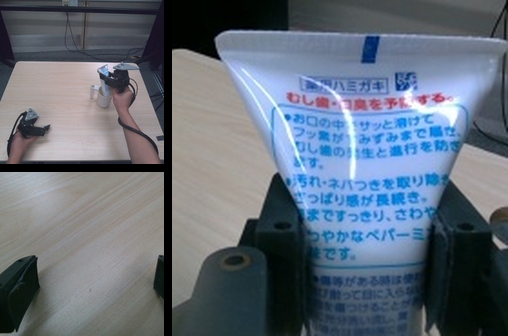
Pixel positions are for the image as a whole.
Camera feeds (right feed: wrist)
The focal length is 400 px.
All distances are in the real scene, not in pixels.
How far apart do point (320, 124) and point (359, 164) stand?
0.038ft

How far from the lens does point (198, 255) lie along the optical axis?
31.0 centimetres

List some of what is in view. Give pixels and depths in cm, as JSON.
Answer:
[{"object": "tube", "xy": [365, 128], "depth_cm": 8.0}]

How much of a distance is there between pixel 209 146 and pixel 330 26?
4.407 feet

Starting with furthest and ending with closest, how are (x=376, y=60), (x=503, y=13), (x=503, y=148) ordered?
1. (x=503, y=148)
2. (x=503, y=13)
3. (x=376, y=60)

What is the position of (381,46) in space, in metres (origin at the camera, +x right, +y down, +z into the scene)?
(0.008, -0.024, 0.078)

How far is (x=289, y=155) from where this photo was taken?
0.08m

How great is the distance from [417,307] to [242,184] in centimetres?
30.7

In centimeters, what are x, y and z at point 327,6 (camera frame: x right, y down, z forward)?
(-5.2, -64.7, 158.5)

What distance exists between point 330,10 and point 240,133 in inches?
51.05

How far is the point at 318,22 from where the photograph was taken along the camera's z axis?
5.429ft

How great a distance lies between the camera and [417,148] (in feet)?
0.27

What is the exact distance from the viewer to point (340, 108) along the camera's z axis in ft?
0.26

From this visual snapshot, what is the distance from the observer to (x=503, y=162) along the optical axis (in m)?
0.39

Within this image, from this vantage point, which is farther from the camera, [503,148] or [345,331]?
[503,148]

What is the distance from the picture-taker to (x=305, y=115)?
80mm

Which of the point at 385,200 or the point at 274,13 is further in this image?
the point at 274,13

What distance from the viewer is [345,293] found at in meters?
0.08
